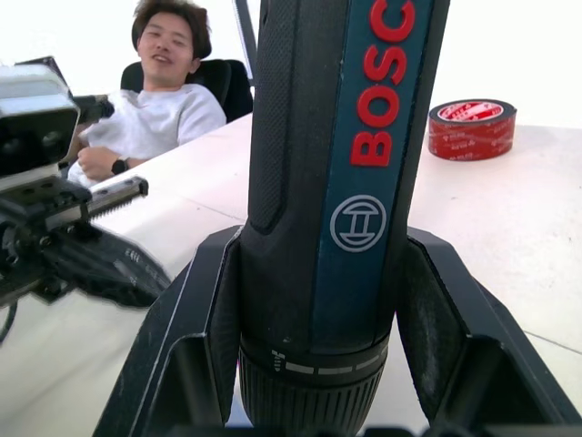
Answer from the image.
**Question:** Pick the farther one: point (x=177, y=48) or point (x=438, y=279).
**Answer:** Point (x=177, y=48) is farther.

**Question:** Pick the farther one: point (x=253, y=397) or point (x=163, y=355).
**Answer:** Point (x=253, y=397) is farther.

**Question:** What is the distance between point (x=177, y=48) and point (x=253, y=397), measured point to point, in centimeters?
**Answer:** It's about 98.3 cm.

**Question:** What's the depth of point (x=247, y=304) in this frame, in centimeters?
**Answer:** 8.0 cm.

